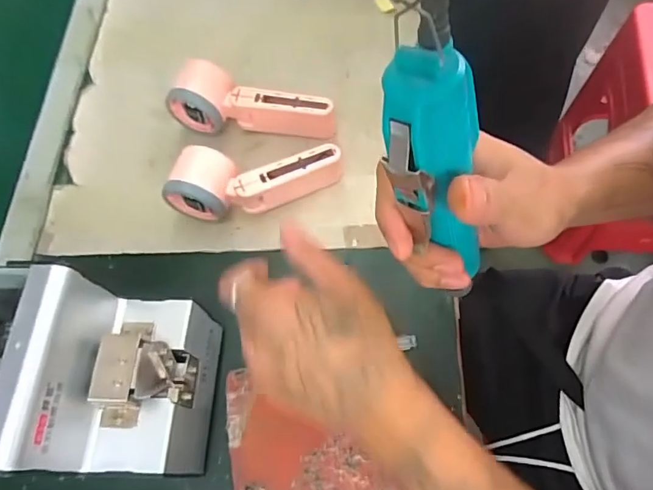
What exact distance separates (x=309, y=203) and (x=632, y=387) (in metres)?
0.328

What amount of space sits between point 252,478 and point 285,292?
14.4 centimetres

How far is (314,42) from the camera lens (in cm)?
71.5

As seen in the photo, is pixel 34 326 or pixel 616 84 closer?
pixel 34 326

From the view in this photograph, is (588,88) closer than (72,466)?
No

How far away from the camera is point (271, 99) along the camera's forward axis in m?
0.504

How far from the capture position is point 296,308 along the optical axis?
311mm

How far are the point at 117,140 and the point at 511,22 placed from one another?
54.0cm

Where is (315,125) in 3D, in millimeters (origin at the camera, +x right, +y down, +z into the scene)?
(-9, -124, 520)

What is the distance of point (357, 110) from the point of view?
1.715 feet

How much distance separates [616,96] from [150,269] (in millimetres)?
947

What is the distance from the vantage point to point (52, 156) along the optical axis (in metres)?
0.560

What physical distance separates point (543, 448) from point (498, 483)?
26.7cm

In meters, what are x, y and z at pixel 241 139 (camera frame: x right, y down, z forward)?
(-0.089, -0.112, 0.539)

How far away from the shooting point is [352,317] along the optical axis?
30.9cm

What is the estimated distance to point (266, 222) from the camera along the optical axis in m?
0.486

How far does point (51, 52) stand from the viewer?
1361 mm

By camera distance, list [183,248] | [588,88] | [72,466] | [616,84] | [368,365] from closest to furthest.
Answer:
1. [368,365]
2. [72,466]
3. [183,248]
4. [616,84]
5. [588,88]

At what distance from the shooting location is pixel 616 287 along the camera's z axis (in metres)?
0.504

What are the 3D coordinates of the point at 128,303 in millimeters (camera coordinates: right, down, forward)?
(-147, 45, 378)

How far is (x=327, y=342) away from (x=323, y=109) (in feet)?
0.923

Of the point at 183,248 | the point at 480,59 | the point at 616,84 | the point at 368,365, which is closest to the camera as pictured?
the point at 368,365

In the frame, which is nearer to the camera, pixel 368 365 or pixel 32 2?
pixel 368 365
